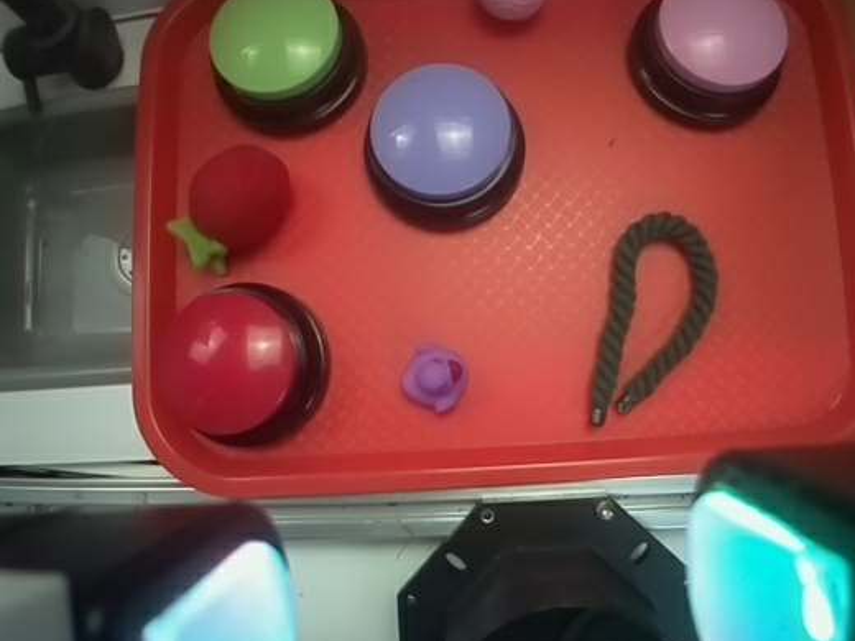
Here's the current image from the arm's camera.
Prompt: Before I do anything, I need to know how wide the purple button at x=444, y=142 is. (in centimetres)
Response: 7.5

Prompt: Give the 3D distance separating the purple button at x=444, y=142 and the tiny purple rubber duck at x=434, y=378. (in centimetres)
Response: 11.6

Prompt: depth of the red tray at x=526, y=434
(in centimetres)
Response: 28.8

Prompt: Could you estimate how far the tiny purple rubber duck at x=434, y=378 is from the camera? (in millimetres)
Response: 268

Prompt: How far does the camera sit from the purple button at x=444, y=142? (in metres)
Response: 0.262

